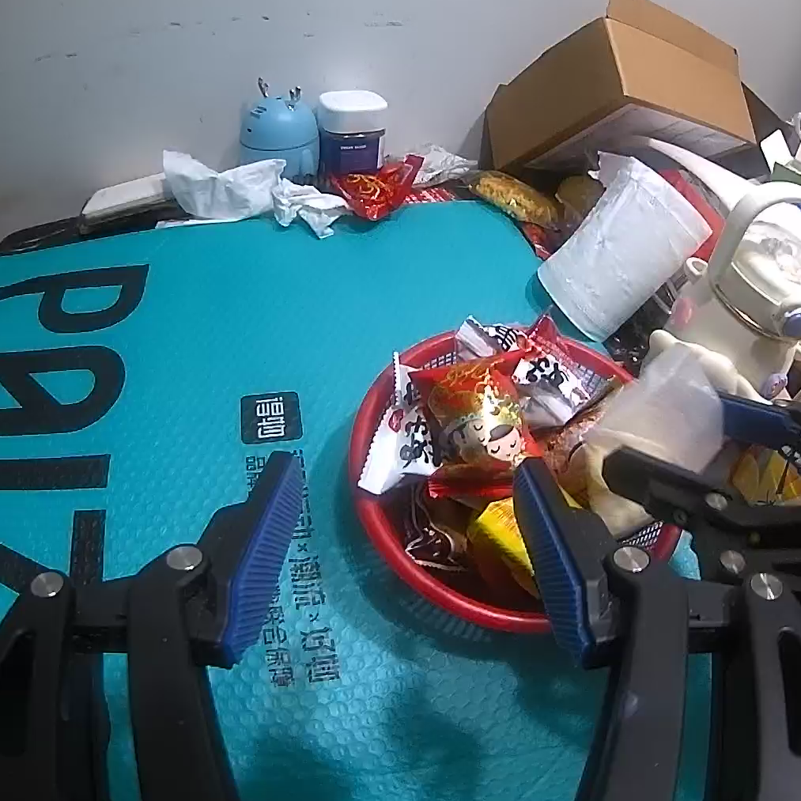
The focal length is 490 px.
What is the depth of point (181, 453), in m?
0.272
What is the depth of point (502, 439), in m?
0.186
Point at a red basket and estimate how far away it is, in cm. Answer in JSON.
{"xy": [433, 352], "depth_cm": 27.8}
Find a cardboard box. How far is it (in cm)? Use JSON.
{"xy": [640, 70], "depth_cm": 34.7}
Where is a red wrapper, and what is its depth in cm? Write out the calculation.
Pixel: (473, 406)
Edges: (465, 361), (490, 480)
Size in pixels = sqrt((490 - 465)^2 + (480 - 361)^2) = 122 px
Real size: about 5.1 cm
Depth = focal length * real size / size in pixels = 490 * 5.1 / 122 = 20.5 cm
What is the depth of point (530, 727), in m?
0.177
